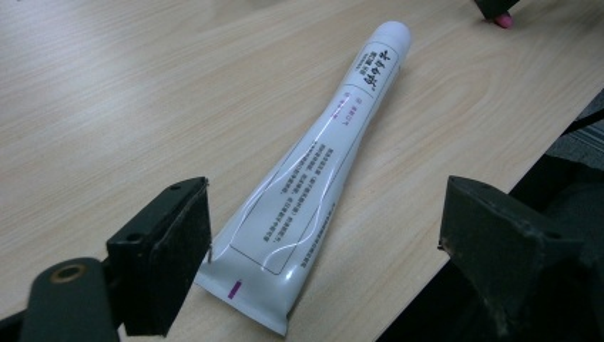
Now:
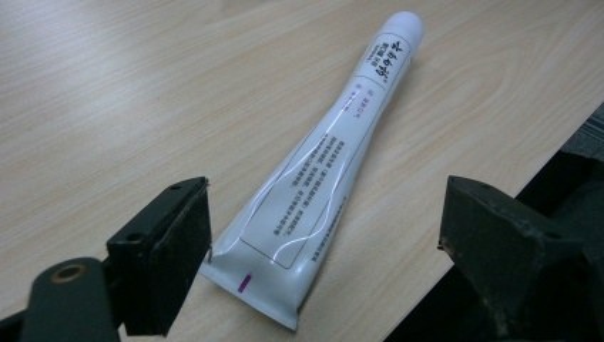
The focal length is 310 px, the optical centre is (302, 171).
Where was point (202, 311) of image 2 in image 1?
[193, 318]
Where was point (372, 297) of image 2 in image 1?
[361, 301]
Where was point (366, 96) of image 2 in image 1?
[355, 104]
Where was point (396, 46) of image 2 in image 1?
[384, 55]
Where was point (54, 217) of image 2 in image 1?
[45, 225]
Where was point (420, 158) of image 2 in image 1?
[409, 165]
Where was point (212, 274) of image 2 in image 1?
[203, 281]
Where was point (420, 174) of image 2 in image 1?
[409, 180]
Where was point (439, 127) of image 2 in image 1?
[427, 134]
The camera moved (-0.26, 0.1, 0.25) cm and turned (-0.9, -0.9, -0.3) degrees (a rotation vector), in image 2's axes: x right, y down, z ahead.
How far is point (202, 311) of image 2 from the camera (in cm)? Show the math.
Same point in image 1: (193, 318)
Lens distortion: small
With the camera's turn undone = (193, 318) rotated by (0.9, 0.9, 0.3) degrees = (198, 311)
Parallax in x = 198 - 202 = -4 px, too small to triangulate
Estimated depth: about 12.6 cm
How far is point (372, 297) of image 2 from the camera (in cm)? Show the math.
Same point in image 1: (361, 301)
Lens distortion: small
With the camera's turn undone = (361, 301) rotated by (0.9, 0.9, 0.3) degrees = (365, 296)
Parallax in x = 365 - 372 = -7 px, too small to triangulate
Estimated depth: about 13.0 cm
